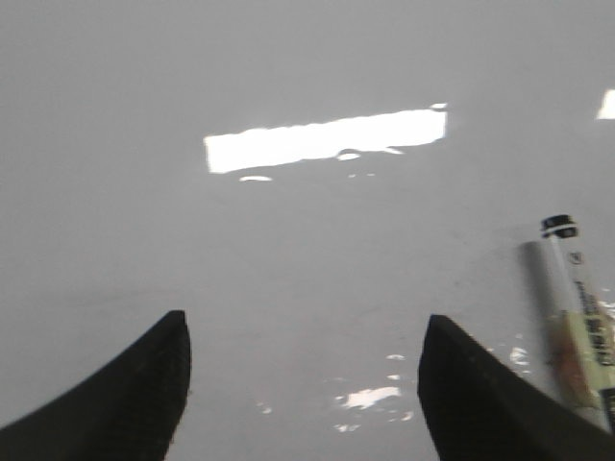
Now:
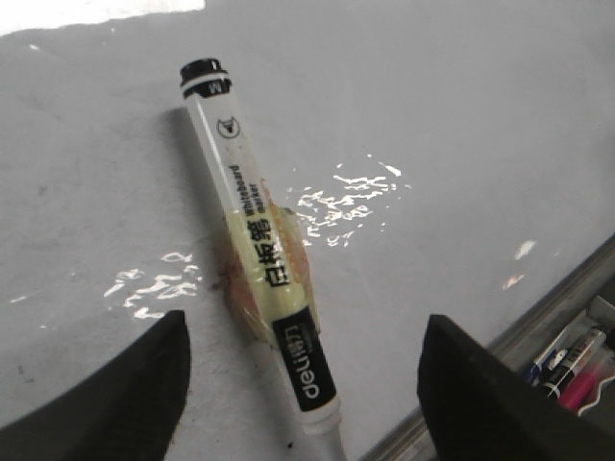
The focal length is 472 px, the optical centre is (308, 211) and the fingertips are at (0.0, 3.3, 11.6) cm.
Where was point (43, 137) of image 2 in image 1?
[458, 254]
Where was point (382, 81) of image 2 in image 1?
out of view
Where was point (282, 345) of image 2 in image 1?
[607, 407]
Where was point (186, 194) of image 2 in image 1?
[532, 296]
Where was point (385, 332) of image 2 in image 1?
out of view
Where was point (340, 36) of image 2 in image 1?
out of view
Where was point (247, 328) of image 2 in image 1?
[572, 396]
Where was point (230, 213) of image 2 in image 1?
[571, 312]
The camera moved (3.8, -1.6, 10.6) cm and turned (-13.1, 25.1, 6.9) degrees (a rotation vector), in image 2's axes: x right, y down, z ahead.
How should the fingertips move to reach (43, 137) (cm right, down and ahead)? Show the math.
Same point in image 1: (458, 254)
Lens distortion: small
Corrected for the turn = (458, 254) rotated by (13.1, -25.1, -6.9) degrees = (243, 139)
Disparity in x = 243 - 43 = 200 px
Pixels from centre = 243 - 308 = -65 px
Depth = (focal length · move right - pixels from centre · move ahead) / disparity = (472 · 3.8 - (-65) · 10.6) / 200 = (1793.6 - (-689)) / 200 = 2482.6 / 200 = 12.4 cm
Right of the camera = (x - centre x) · depth / focal length = (43 - 308) · 12.4 / 472 = -7.0 cm
Down from the camera = (y - centre y) · depth / focal length = (137 - 211) · 12.4 / 472 = -1.9 cm
From the fingertips = (right, down, depth) - fingertips = (-7.0, -1.9, 12.4) - (0.0, 3.3, 11.6) = (-7.0, -5.2, 0.8) cm
Between the fingers? no
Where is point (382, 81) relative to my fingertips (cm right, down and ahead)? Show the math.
Same point in image 1: out of view, so can't triangulate
Estimated depth ≈ 20.8 cm
Right of the camera = (x - centre x) · depth / focal length = (382 - 308) · 20.8 / 472 = 3.3 cm
Down from the camera = (y - centre y) · depth / focal length = (81 - 211) · 20.8 / 472 = -5.7 cm
From the fingertips = (right, down, depth) - fingertips = (3.3, -5.7, 20.8) - (0.0, 3.3, 11.6) = (3.3, -9.0, 9.2) cm
Between the fingers? no
